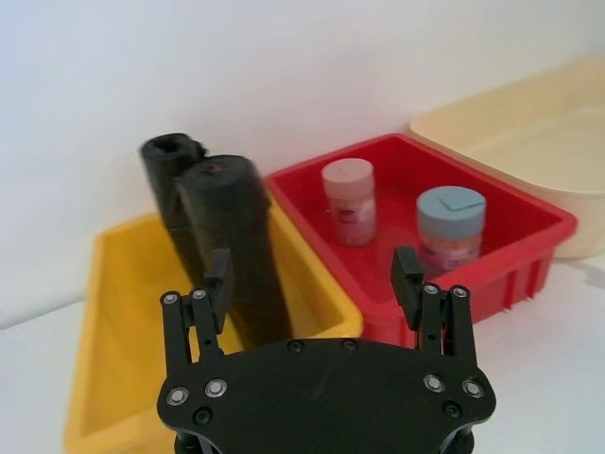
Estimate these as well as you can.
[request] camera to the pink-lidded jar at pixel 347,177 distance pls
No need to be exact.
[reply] 37 centimeters
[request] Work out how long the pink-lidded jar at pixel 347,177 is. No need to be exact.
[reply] 9 centimeters
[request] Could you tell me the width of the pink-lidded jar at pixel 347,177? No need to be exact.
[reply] 5 centimeters
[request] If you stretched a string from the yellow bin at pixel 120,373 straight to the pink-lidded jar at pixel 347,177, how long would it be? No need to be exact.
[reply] 26 centimeters
